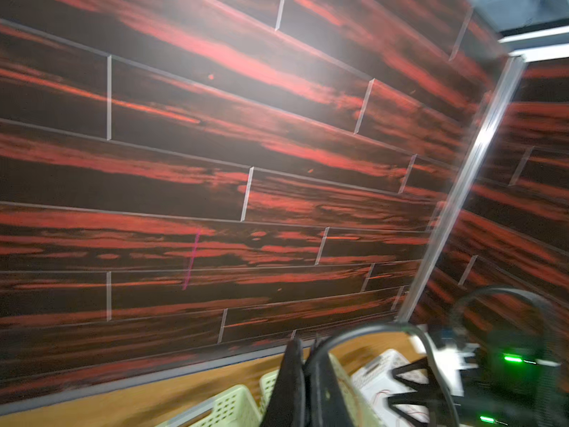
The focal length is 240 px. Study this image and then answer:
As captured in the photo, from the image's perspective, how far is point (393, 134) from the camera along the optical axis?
0.591m

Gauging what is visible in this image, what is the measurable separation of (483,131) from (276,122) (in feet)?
2.305

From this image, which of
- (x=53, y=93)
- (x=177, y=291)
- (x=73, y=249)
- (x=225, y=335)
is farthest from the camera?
(x=225, y=335)

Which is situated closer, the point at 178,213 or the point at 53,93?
the point at 53,93

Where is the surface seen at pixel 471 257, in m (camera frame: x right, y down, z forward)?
(0.625, 0.137, 0.746)

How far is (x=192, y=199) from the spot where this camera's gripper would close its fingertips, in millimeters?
430

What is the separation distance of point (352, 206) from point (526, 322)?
576 millimetres

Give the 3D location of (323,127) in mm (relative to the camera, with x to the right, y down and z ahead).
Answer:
(88, -174, 515)

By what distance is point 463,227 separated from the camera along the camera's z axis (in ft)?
2.549

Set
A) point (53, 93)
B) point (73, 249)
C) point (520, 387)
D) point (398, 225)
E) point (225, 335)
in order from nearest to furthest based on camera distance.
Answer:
point (520, 387) → point (53, 93) → point (73, 249) → point (225, 335) → point (398, 225)

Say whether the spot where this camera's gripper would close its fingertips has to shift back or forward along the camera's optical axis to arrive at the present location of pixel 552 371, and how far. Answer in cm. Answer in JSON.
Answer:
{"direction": "forward", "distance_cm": 17.8}

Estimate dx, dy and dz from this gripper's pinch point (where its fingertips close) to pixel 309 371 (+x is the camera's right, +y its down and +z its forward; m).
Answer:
(0.001, -0.004, -0.016)

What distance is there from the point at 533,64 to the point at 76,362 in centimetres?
133.8

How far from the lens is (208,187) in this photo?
1.565ft

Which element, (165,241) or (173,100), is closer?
(173,100)

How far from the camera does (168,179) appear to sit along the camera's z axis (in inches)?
17.65

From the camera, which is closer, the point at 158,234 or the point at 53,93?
the point at 53,93

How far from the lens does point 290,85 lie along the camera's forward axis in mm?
458

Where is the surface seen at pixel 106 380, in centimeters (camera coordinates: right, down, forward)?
(-39.4, 34.8, 56.2)

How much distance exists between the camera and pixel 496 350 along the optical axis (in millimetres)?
306

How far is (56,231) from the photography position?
1.387ft

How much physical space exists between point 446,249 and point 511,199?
24.5 centimetres

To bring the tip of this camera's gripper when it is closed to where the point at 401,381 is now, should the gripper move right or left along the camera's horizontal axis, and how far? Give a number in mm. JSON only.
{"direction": "right", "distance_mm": 208}

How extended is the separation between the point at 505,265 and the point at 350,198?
0.521m

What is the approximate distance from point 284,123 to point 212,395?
1.936 feet

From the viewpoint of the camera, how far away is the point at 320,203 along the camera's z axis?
0.585 meters

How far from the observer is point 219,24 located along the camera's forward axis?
39.0cm
